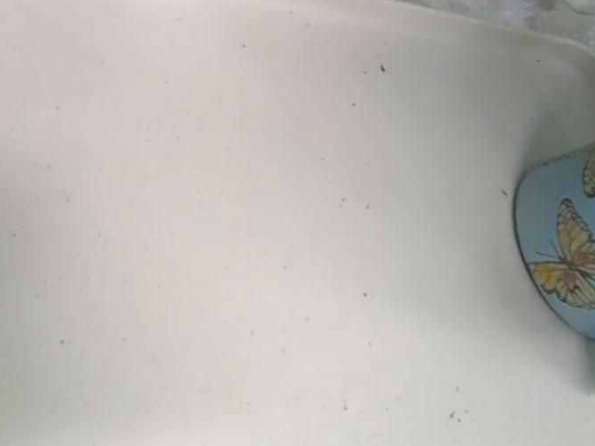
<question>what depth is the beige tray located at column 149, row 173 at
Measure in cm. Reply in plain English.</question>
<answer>The beige tray located at column 149, row 173 has a depth from the camera of 23.5 centimetres.</answer>
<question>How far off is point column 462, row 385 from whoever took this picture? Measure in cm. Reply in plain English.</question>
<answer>The depth of point column 462, row 385 is 30.7 centimetres.</answer>
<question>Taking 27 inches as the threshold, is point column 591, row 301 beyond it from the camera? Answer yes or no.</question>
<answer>No.</answer>
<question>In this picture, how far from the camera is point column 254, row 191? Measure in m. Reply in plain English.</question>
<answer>Point column 254, row 191 appears at a camera distance of 0.264 metres.</answer>
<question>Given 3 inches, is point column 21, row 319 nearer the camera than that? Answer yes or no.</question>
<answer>No.</answer>
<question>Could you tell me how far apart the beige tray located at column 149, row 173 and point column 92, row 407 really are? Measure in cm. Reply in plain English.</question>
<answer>A straight line from the beige tray located at column 149, row 173 to point column 92, row 407 would be 8.6 centimetres long.</answer>
